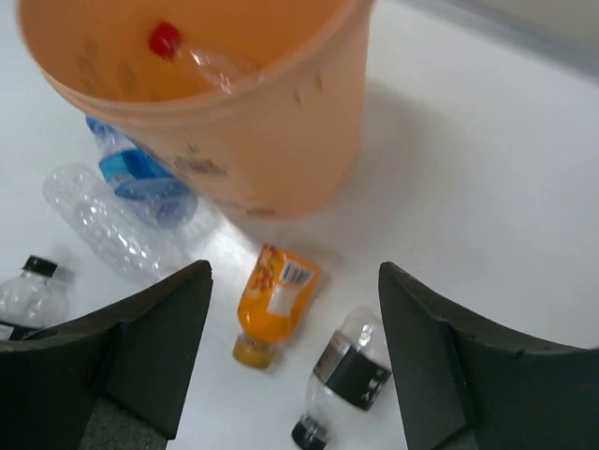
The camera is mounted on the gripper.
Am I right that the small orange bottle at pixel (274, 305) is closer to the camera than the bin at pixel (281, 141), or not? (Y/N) N
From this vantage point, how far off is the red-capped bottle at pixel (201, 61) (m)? The red-capped bottle at pixel (201, 61) sits 0.369 m from the camera.
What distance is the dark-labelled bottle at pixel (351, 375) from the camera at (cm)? In this image, the depth of the dark-labelled bottle at pixel (351, 375) is roughly 31.2 cm.
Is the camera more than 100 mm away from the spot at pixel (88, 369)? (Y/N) N
